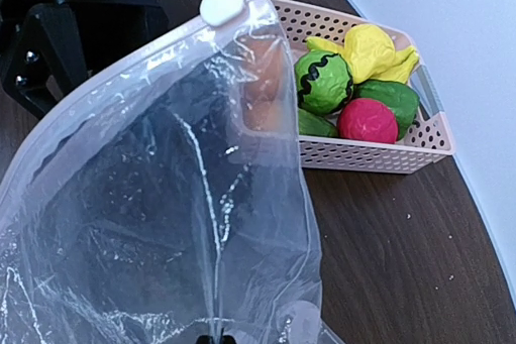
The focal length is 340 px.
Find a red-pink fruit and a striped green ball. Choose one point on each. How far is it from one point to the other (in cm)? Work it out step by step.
Red-pink fruit: at (367, 120), depth ≈ 35.9 cm
Striped green ball: at (324, 82), depth ≈ 36.5 cm
Offset in the image plane ≈ 6.5 cm
Depth offset = 36.5 - 35.9 = 0.6 cm
Distance = √(offset in the image plane² + depth offset²) = √(6.5² + 0.6²) = 6.5 cm
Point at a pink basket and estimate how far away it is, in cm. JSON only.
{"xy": [372, 155], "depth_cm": 36.0}
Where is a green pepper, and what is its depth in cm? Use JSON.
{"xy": [387, 95], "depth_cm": 39.6}
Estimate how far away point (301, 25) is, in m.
0.432
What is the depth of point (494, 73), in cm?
38.0
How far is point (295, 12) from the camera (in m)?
0.413
